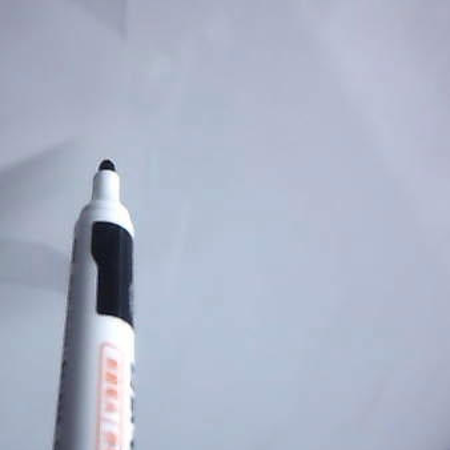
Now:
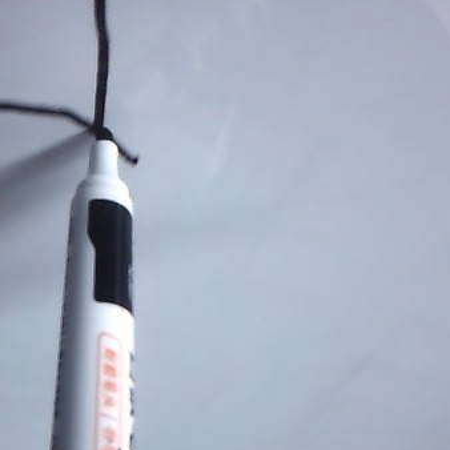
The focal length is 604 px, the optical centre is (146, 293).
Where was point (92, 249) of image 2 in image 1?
moved
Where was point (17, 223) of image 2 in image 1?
[13, 325]
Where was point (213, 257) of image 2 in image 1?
[159, 350]
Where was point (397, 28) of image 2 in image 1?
[268, 208]
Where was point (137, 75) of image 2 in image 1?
hidden
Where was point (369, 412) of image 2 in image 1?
out of view
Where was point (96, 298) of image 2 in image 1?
moved
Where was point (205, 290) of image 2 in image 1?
[154, 375]
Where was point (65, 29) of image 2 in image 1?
[54, 203]
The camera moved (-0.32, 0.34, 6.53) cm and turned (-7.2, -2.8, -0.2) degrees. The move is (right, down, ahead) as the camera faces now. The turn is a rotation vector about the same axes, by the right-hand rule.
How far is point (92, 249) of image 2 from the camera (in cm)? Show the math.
Match in image 1: it moved, so can't triangulate
Depth ≈ 11.1 cm
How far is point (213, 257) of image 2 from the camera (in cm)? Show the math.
Match in image 1: (159, 350)
Lens distortion: small
Without the rotation = (159, 350) rotated by (7.2, 2.8, 0.2) degrees = (188, 274)
Disparity in x = 188 - 213 = -25 px
Pixels from centre = 188 - 146 = 42 px
Depth = (focal length × move right - pixels from centre × move ahead) / disparity = (604 × (-0.32) - 42 × 6.53) / (-25) = (-193.28 - 274.26) / (-25) = -467.54 / (-25) = 18.7 cm
